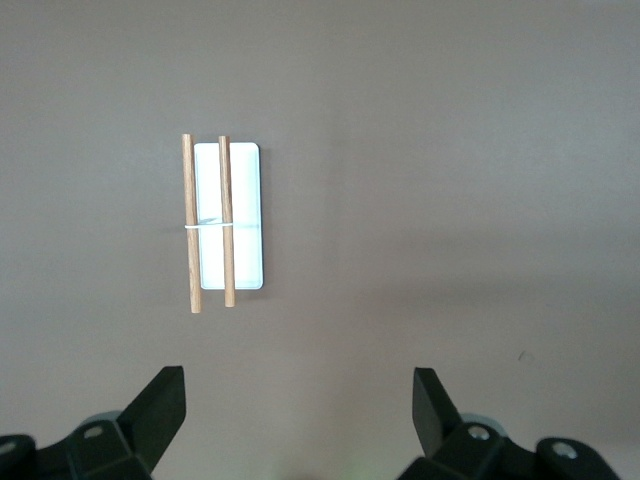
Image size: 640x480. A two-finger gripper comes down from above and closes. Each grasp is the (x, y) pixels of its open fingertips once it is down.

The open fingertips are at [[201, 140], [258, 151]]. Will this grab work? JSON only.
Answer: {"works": false, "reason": "off_balance"}

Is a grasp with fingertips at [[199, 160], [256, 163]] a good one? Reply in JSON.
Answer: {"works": false, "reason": "off_balance"}

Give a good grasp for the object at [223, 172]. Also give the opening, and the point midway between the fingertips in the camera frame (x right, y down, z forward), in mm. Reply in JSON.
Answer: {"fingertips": [[192, 218], [248, 227]], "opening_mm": 83, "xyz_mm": [-150, -31, 564]}

